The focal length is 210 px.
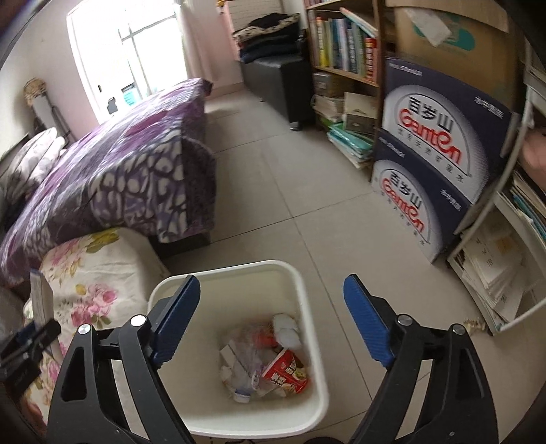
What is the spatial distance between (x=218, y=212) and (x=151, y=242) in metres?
0.280

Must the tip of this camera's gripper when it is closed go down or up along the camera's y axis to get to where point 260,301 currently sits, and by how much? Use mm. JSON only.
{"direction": "down", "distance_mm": 92}

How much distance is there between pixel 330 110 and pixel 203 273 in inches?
33.63

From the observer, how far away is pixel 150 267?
40.1 centimetres

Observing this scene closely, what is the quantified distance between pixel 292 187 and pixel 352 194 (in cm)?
21.9

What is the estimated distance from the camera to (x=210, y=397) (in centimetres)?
27.9

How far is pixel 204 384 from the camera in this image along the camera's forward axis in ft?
0.954

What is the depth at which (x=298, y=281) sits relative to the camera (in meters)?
0.252

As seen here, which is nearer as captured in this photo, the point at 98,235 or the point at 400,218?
the point at 98,235

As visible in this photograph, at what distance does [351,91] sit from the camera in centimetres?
76.9

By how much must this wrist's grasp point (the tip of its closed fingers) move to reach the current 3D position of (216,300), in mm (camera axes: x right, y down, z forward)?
(-91, 87, 182)

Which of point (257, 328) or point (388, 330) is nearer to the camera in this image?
point (388, 330)

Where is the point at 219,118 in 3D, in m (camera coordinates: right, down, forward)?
(-0.408, -0.794, 1.429)

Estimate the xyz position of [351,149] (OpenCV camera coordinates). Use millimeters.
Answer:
(282, -264, 688)

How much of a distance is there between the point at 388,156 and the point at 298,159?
0.421 meters

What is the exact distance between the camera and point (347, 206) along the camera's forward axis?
0.670m

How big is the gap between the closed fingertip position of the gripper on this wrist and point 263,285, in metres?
0.176

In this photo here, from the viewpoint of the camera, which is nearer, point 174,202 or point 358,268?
point 174,202

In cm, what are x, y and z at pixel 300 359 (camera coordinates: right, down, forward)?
(5.5, 27.5, 35.9)

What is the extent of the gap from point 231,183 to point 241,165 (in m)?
0.128

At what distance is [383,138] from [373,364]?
610mm

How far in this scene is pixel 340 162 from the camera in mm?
831

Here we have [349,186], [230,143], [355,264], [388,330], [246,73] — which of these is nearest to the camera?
[388,330]

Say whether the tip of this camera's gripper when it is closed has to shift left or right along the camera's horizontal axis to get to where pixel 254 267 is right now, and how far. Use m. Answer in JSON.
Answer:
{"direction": "left", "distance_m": 0.026}

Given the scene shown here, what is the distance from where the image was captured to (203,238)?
62.4 centimetres

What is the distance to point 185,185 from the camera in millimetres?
446

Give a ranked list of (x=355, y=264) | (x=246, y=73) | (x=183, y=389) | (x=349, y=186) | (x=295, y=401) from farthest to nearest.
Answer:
1. (x=246, y=73)
2. (x=349, y=186)
3. (x=355, y=264)
4. (x=295, y=401)
5. (x=183, y=389)
